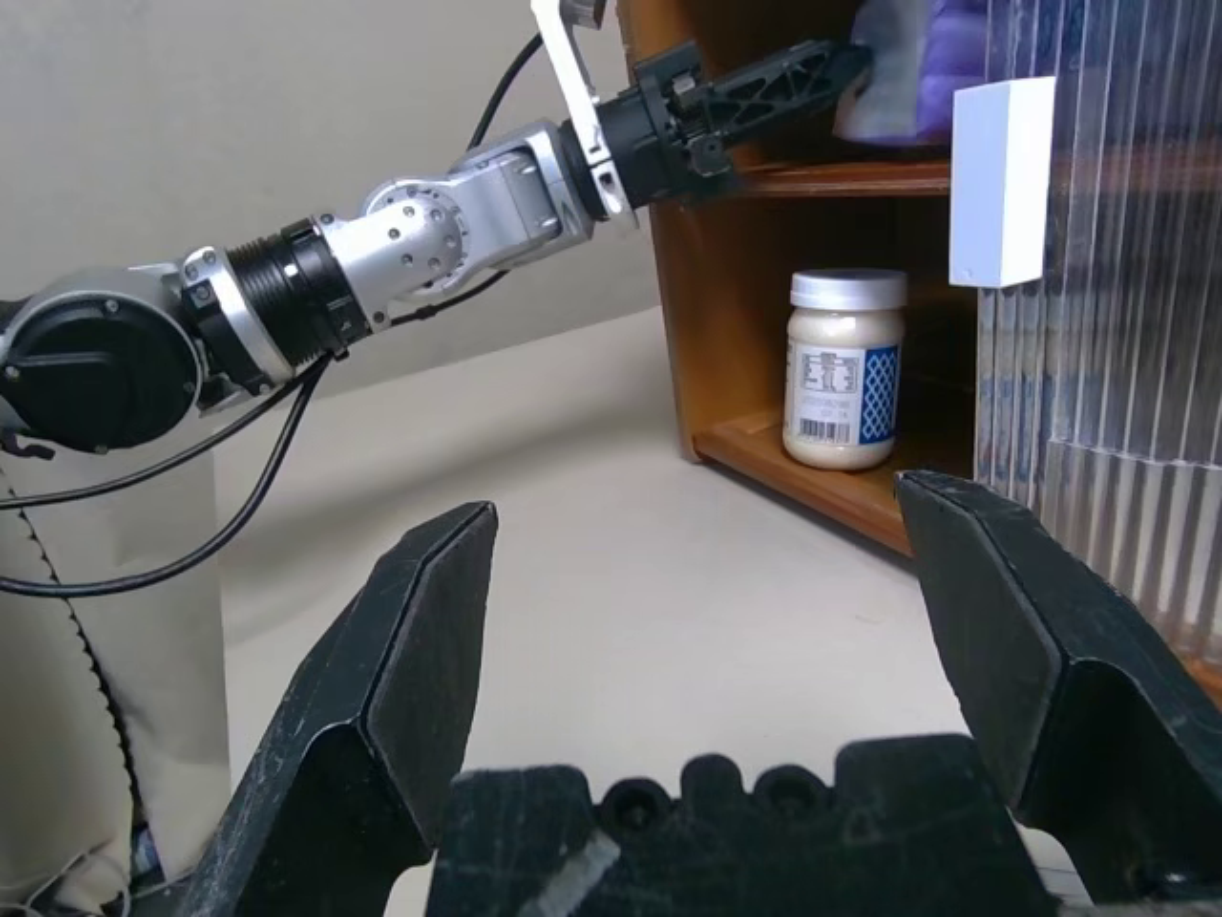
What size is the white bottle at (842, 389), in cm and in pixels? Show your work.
True size ≈ 9.6 cm
Endpoints: (837, 469), (850, 271)
Apparent size = √((850 - 837)² + (469 - 271)²) = 198 px
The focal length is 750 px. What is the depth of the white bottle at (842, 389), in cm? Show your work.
Distance = focal length × true size / apparent size = 750 × 9.6 / 198 = 36.4 cm
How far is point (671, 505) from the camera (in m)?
0.408
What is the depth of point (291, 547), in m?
0.395
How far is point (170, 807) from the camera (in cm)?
106.0
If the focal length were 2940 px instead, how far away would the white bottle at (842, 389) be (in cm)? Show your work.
Distance = focal length × true size / apparent size = 2940 × 9.6 / 198 = 142.5 cm
